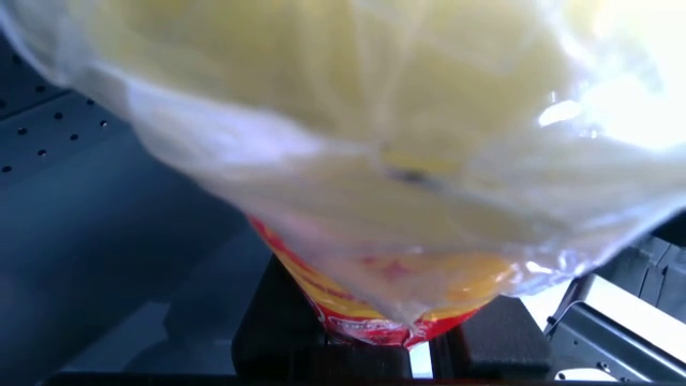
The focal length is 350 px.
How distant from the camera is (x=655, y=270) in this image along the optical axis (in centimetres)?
49.2

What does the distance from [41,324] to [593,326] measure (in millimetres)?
580

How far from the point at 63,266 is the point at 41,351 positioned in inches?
2.14

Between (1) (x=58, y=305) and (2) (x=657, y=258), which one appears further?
(2) (x=657, y=258)

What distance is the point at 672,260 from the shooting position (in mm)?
505

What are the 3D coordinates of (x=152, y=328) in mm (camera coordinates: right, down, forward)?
(-124, 85, 228)

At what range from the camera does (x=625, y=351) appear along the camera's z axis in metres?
0.438

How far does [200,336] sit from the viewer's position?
0.759 feet

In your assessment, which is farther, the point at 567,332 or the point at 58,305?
the point at 567,332

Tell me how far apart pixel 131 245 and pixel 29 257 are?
61 mm

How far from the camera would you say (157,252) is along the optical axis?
25.6 cm

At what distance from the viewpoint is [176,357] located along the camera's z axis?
8.69 inches

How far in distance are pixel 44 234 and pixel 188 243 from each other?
0.318 ft

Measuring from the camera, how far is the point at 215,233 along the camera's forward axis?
273 millimetres

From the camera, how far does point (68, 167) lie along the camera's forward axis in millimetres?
277

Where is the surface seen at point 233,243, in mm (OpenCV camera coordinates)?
(-84, 35, 271)

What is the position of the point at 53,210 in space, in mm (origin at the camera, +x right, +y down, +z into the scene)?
(-213, 9, 256)

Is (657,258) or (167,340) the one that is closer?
(167,340)

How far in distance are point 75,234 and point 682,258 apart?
0.740 metres

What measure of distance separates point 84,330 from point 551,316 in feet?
1.722

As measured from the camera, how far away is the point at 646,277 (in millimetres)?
484
